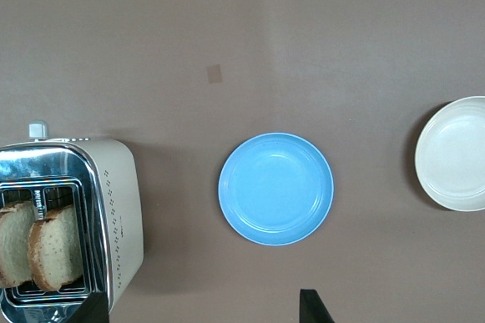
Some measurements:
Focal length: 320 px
<question>Is the blue plate at x=275, y=188 more than 30cm in width? True or false?</question>
<answer>false</answer>
<question>depth of the blue plate at x=275, y=188
Give it in centimetres.</question>
<answer>about 57.5cm</answer>
<question>Estimate, in the real 3D scene, the distance from the blue plate at x=275, y=188 to the beige plate at x=457, y=153. Give it in centimetres.</question>
<answer>about 32.1cm</answer>
